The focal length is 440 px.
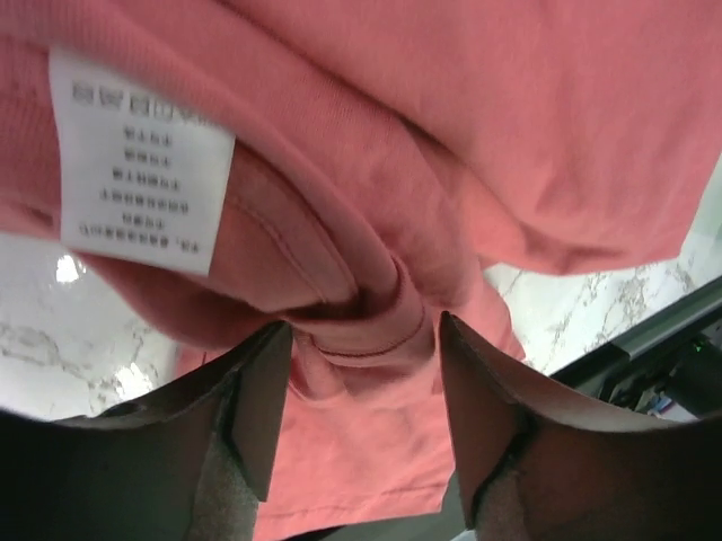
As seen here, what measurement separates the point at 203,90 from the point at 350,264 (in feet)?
0.177

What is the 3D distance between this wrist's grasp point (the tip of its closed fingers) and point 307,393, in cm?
3.4

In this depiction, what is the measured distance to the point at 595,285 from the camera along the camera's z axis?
0.276 metres

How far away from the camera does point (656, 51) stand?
0.139 meters

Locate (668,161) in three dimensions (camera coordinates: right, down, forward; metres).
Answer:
(0.112, -0.041, 0.163)

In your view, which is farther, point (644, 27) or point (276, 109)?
point (644, 27)

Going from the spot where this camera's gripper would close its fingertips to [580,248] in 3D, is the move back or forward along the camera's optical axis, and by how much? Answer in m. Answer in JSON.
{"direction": "forward", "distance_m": 0.025}

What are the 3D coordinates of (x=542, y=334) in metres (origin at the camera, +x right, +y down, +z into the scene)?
(0.109, 0.039, 0.274)

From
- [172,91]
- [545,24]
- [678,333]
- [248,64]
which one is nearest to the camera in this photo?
[172,91]

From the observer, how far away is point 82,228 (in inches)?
3.08

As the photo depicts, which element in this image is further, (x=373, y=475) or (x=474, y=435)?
(x=373, y=475)

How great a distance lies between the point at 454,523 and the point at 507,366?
304mm

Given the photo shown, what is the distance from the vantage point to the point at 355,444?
0.728 ft

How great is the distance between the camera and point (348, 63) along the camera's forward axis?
0.104 meters

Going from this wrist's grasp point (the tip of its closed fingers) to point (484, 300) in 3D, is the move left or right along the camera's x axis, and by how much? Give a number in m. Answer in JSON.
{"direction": "right", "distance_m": 0.053}

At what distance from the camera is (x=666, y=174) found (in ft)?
0.541

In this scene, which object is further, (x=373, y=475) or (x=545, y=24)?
(x=373, y=475)

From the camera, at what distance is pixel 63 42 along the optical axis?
64mm

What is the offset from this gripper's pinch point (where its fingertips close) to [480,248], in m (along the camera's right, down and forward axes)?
(0.043, -0.027, 0.011)

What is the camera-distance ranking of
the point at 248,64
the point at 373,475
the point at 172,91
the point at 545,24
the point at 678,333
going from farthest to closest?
the point at 678,333, the point at 373,475, the point at 545,24, the point at 248,64, the point at 172,91

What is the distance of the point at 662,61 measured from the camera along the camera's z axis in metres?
0.142

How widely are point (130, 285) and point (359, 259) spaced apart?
2.16 inches

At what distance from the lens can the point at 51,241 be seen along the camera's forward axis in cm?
11.5

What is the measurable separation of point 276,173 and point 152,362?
0.094 metres

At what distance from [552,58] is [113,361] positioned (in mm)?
163

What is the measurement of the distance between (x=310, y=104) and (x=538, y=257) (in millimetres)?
111

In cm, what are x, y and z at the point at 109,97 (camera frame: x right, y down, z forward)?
(-4.0, -2.7, 6.8)
